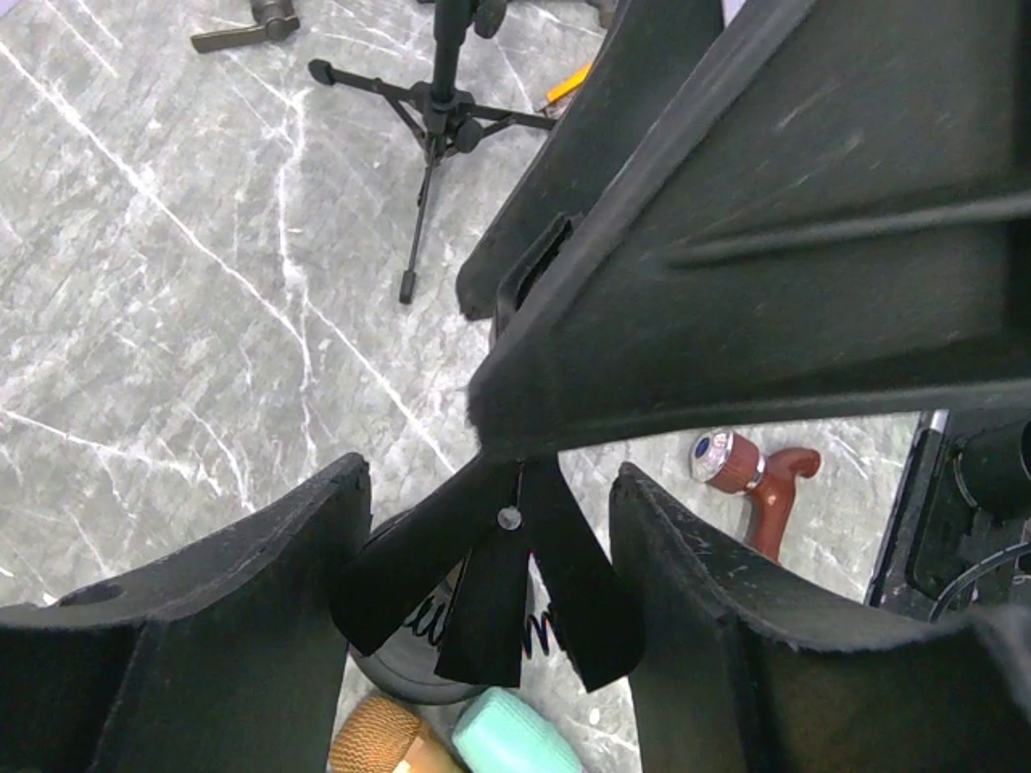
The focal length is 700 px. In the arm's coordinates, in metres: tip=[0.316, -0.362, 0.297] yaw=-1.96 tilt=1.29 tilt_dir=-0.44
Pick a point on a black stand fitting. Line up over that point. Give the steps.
Black stand fitting: at (484, 596)
Going straight down, the gripper lands at: (491, 472)
Gap right in the image ≈ -0.001 m
Gap up in the image ≈ -0.026 m
Image right, in the arm's axes = (cos(yaw), sin(yaw)) = (cos(-1.96), sin(-1.96)) = (-0.379, -0.925)
Image up, in the arm's axes = (-sin(yaw), cos(yaw)) = (0.925, -0.379)
Move = gap right · image right + gap up · image up = -0.001 · (-0.379, -0.925) + (-0.026) · (0.925, -0.379) = (-0.024, 0.011) m
Target = tip + move = (0.316, -0.362) + (-0.024, 0.011) = (0.292, -0.351) m
Distance to move = √((-0.024)² + 0.011²) = 0.026 m
Lined up already (within 0.02 m)? 0.026 ≥ 0.02, so no
